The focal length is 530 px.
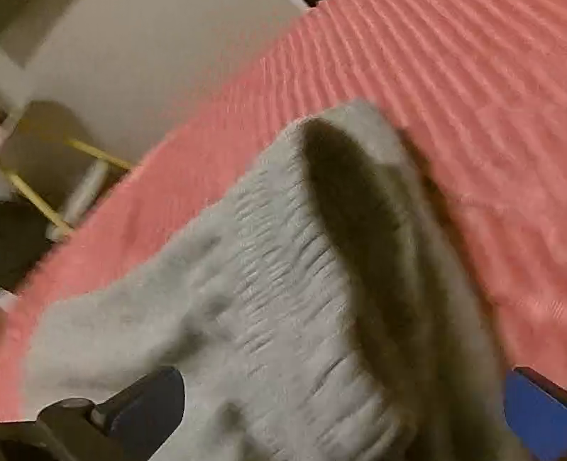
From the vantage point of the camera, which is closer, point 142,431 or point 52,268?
point 142,431

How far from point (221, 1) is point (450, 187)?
1707mm

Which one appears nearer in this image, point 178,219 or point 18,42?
point 178,219

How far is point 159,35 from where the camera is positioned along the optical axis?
1804 mm

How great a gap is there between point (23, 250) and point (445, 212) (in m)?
2.05

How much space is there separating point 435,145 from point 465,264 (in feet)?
0.25

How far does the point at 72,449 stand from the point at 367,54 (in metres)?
0.34

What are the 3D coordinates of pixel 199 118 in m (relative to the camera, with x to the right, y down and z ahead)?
(-0.093, -0.121, 0.563)

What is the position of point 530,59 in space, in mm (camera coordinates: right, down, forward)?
(123, -88, 239)

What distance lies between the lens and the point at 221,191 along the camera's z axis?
410 mm

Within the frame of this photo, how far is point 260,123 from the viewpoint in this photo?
432 millimetres

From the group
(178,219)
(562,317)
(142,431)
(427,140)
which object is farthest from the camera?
(178,219)

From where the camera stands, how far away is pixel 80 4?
1.72m

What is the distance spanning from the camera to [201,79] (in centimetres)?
191.3

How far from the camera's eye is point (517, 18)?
263 millimetres

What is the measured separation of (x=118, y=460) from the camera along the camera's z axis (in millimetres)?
73

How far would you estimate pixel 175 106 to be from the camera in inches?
78.08

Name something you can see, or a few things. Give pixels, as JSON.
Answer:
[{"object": "pants", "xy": [265, 307]}]
